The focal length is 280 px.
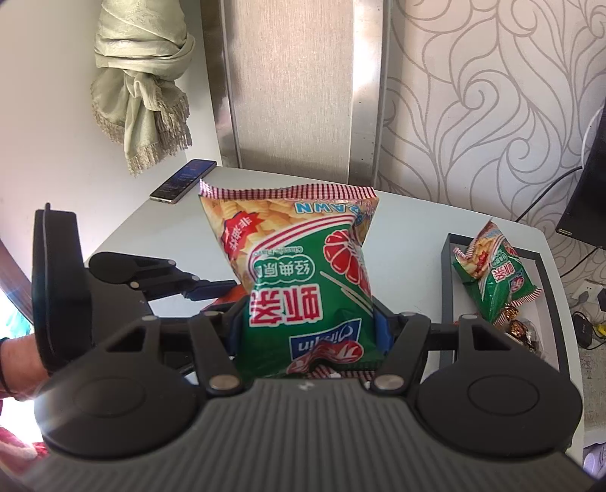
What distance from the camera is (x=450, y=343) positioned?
82 millimetres

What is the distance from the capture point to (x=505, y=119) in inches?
16.81

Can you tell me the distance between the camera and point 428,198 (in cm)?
61.7

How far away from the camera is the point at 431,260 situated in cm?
38.4

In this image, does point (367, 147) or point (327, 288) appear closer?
point (327, 288)

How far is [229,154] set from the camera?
2.195ft

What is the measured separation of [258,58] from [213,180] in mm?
278

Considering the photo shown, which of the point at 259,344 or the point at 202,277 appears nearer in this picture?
the point at 259,344

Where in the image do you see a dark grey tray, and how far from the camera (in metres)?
(446, 280), 0.328 metres

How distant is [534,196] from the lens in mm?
491

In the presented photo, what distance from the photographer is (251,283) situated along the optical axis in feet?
0.375

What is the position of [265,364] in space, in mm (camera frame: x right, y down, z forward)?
(-16, 49, 97)

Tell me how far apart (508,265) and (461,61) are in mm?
387

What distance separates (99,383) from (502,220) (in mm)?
592

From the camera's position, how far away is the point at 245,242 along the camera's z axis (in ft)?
0.398

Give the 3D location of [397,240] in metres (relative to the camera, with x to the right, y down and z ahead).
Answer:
(0.138, 0.010, 0.418)

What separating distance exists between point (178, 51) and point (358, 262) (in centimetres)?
52.4

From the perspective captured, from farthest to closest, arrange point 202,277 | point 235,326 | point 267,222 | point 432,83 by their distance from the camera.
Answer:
point 432,83 → point 202,277 → point 267,222 → point 235,326
